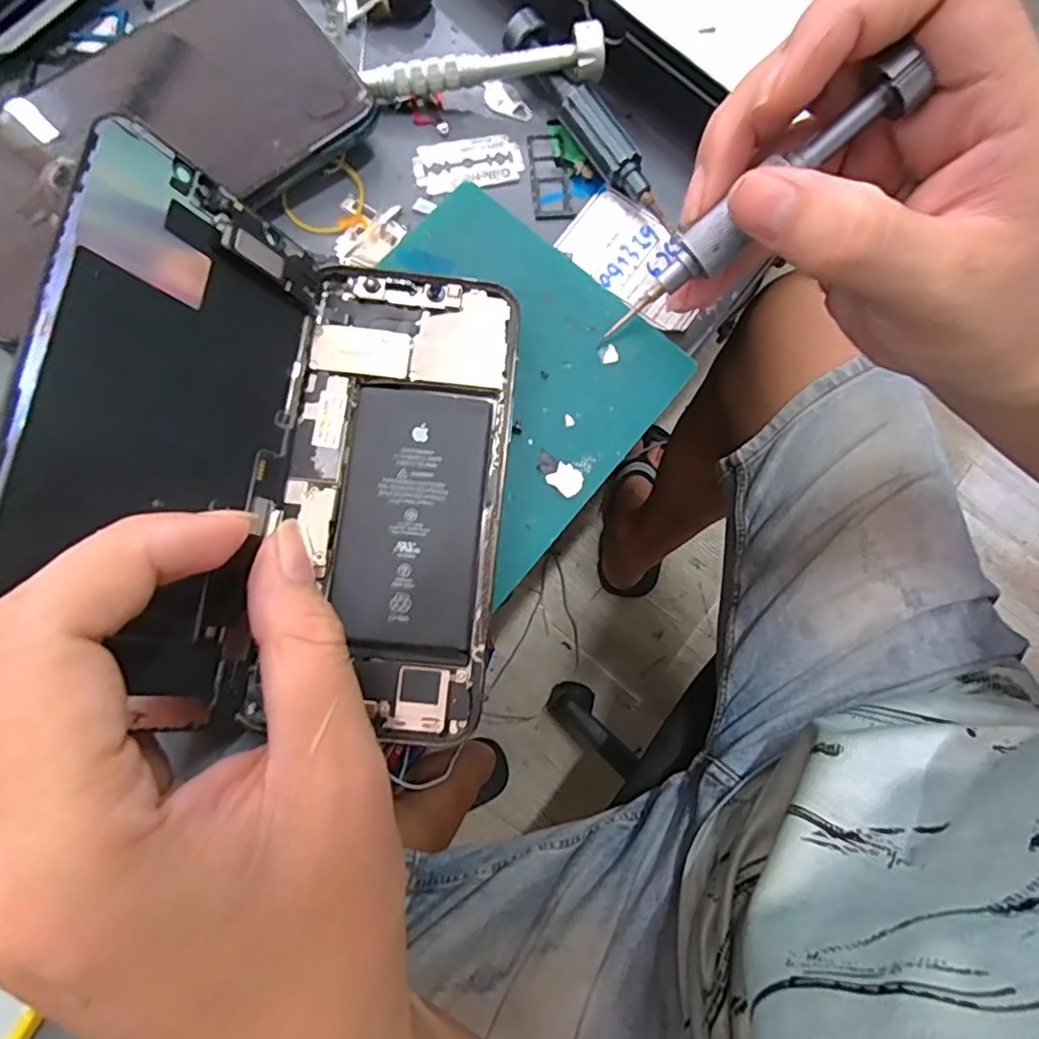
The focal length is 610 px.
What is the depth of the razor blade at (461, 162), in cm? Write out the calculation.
Edge pixels: (413, 174), (523, 154)
True size parallel to the image plane ≈ 4.3 cm
Size in the image = √((523 − 413)² + (174 − 154)²) = 112 px
Distance = focal length × true size ÷ size in the image = 610 × 4.3 ÷ 112 = 23.4 cm
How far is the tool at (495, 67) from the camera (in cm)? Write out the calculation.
Edge pixels: (358, 73), (605, 50)
True size parallel to the image plane ≈ 9.2 cm
Size in the image = √((605 − 358)² + (73 − 50)²) = 248 px
Distance = focal length × true size ÷ size in the image = 610 × 9.2 ÷ 248 = 22.6 cm
